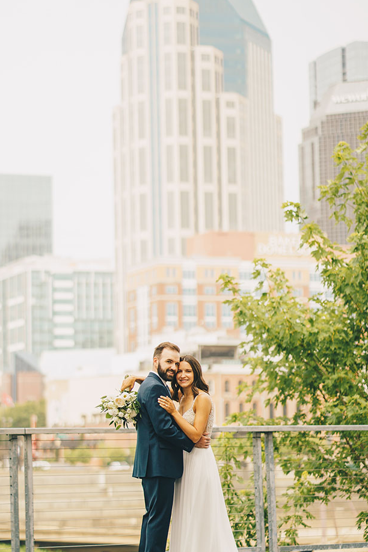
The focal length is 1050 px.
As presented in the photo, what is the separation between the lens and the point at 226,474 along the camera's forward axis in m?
13.5

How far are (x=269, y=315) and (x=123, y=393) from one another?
7232 millimetres

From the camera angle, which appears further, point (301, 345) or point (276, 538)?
point (301, 345)

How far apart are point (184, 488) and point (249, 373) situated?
7.86 meters

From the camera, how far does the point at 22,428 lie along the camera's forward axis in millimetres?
8539

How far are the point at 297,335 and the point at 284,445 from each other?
1.58m

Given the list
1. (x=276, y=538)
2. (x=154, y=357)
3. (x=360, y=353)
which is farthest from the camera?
(x=360, y=353)

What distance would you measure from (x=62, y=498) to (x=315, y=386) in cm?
5682

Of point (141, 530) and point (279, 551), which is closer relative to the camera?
point (141, 530)

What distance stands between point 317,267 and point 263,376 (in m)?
1.73

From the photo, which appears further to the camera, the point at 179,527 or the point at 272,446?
the point at 272,446

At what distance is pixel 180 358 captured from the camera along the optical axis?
7494 mm

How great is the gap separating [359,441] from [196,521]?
6.98 metres

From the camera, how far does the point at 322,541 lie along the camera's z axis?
194ft

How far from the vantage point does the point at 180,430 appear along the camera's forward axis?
7416mm

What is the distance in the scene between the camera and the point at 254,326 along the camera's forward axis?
14.5m

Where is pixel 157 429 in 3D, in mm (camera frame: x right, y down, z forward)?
(-182, 1069, 7296)

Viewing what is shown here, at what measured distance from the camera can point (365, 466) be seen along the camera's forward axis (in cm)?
1256

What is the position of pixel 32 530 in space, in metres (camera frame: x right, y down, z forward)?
(-1.25, 2.10, 8.65)

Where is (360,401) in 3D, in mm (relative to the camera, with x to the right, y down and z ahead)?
(2240, 1599, 13361)

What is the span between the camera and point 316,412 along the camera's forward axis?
48.3 feet

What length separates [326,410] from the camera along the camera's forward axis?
45.4ft

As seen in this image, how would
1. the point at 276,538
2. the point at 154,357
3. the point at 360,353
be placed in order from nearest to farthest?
the point at 154,357
the point at 276,538
the point at 360,353
